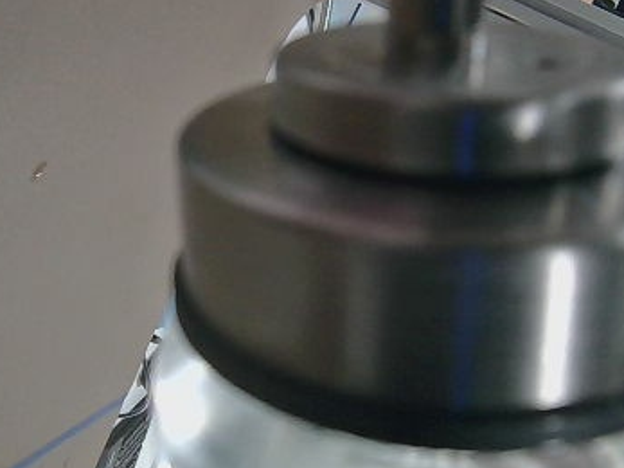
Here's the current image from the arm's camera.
Tell me how far into the scene point <106, 369> sits, measured from the camera.
a. 87 centimetres
b. 62 centimetres
-> b
Is point <195, 92> less than 80 centimetres out from the lens?
a. No
b. Yes
-> b
Tell me the distance from the viewpoint to point <121, 72>.
a. 42 centimetres
b. 59 centimetres
-> a
Find the distance between point <101, 116> and the camera.
a. 42 centimetres
b. 10 centimetres
c. 21 centimetres
-> a
what is distance of point <135, 180> to the camera
a. 50 centimetres
b. 88 centimetres
-> a
Farther one, point <2, 324> or point <99, 243>?
a. point <99, 243>
b. point <2, 324>
-> a
Please give distance of point <121, 72> from point <135, 180>.
a. 10 centimetres
b. 6 centimetres
c. 4 centimetres
-> a
